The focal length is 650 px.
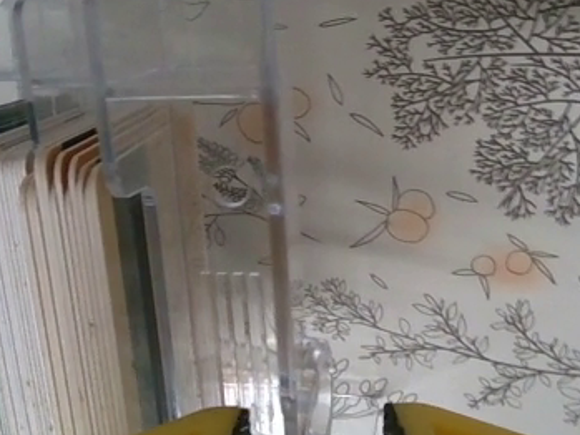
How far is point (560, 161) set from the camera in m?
0.159

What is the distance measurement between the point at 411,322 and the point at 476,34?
0.259ft

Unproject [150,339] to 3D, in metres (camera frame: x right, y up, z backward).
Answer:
(-0.024, -0.021, -0.115)

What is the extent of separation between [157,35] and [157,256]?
0.261 feet

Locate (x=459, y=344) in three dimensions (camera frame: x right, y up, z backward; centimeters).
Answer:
(4.7, -3.5, -17.9)

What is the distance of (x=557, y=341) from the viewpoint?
0.566ft

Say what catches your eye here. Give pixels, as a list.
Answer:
- clear case (290, 366)

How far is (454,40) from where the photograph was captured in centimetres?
15.6

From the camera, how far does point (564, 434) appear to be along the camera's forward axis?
180 millimetres

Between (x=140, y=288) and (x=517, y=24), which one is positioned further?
(x=517, y=24)

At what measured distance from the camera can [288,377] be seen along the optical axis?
19.3 centimetres

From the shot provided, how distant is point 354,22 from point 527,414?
4.60 inches

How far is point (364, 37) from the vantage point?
16.0 cm

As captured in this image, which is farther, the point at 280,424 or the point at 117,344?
the point at 280,424

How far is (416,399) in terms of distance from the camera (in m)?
0.187

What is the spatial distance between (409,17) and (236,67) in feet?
0.152

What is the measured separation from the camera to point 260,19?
0.165 m

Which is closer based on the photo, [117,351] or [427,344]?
[117,351]
